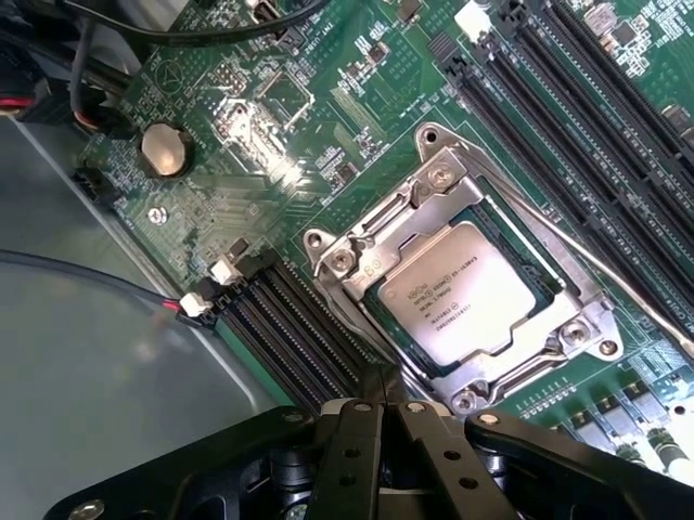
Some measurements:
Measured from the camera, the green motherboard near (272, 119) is 15.9 cm away.
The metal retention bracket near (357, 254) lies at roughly 15.7 cm from the camera.
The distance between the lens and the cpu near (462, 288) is 14.7 cm.
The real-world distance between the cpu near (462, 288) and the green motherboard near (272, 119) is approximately 9.3 cm.
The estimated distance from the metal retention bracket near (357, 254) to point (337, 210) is 1.8 cm.
